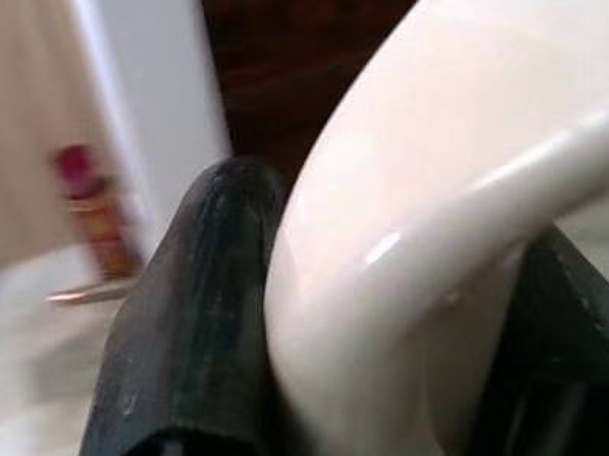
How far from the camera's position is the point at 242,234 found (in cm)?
6.7

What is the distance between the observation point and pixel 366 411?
6.0 cm

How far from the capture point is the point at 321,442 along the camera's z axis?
0.062 m

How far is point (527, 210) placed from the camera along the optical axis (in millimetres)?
64

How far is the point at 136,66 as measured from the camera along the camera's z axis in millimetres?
876

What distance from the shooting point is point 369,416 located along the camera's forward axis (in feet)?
0.198

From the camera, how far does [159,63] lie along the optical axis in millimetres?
885
